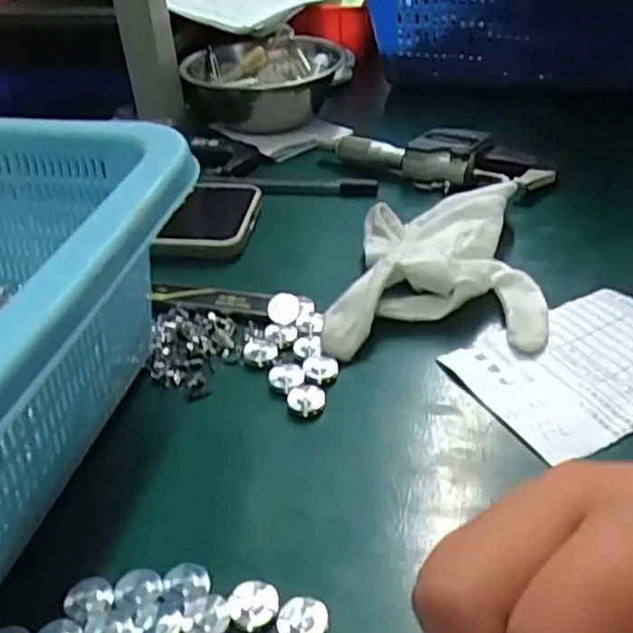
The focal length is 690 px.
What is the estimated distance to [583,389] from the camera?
0.957 ft

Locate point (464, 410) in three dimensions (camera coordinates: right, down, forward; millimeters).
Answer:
(62, 39, 290)

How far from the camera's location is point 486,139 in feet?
1.533

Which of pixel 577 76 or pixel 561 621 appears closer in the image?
pixel 561 621

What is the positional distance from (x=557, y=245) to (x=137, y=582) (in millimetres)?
283

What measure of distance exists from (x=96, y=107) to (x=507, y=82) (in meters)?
0.364

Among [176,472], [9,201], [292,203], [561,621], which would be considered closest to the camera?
[561,621]

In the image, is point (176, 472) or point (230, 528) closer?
point (230, 528)

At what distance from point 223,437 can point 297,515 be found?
0.052 meters

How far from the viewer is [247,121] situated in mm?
536

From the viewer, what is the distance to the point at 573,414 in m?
0.281

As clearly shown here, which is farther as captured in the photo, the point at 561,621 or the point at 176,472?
the point at 176,472

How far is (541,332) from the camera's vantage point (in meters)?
0.318

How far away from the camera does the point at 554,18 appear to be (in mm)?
533

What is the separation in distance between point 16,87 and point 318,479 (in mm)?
545

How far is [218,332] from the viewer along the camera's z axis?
340mm

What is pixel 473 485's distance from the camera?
0.256m

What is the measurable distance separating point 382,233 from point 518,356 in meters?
0.106

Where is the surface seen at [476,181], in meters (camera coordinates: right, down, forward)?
(0.104, -0.088, 0.450)

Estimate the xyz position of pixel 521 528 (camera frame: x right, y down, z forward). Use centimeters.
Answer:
(4.4, 4.6, 14.9)

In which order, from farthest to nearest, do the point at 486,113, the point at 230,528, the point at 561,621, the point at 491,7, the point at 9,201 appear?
the point at 486,113 → the point at 491,7 → the point at 9,201 → the point at 230,528 → the point at 561,621

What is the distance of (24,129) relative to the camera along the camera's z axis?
0.304 m

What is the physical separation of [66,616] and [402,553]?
0.111 meters
